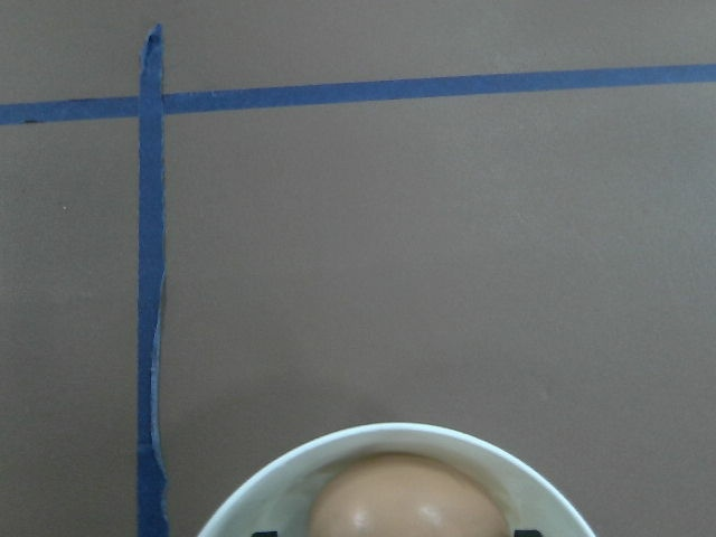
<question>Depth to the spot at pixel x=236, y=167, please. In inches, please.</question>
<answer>About 8.4 in.</answer>
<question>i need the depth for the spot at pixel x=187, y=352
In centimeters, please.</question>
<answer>Looks like 19.0 cm.</answer>
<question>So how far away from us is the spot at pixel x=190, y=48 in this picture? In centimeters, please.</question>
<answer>Depth: 23.0 cm.</answer>
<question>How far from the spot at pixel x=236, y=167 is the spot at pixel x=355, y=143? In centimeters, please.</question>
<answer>5.1 cm or so.</answer>
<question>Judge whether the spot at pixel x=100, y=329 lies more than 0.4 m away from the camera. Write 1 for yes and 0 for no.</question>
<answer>0</answer>
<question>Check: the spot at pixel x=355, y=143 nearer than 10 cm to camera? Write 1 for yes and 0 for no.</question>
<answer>0</answer>
